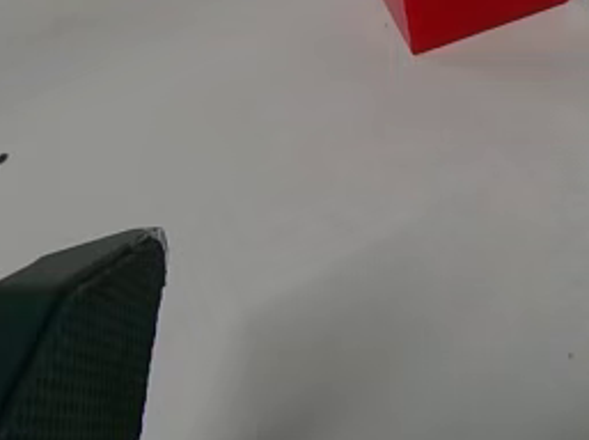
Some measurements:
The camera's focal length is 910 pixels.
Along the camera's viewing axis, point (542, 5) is 154 mm out.
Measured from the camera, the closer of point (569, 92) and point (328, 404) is point (328, 404).
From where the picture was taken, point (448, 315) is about 124 mm away.
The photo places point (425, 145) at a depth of 143 mm.
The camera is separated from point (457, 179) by 138 mm.
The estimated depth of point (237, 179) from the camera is 146 mm.
